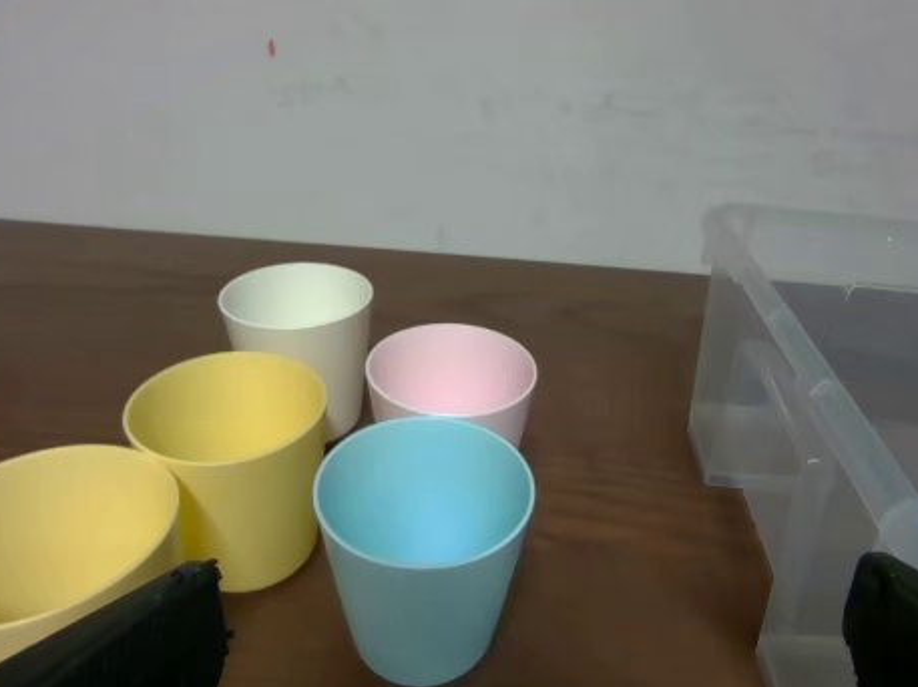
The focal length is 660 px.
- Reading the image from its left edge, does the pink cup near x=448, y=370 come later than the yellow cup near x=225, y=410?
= yes
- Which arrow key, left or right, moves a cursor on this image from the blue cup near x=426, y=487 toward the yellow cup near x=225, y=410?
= left
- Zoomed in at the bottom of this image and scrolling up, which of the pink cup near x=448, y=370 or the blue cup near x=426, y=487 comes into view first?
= the blue cup
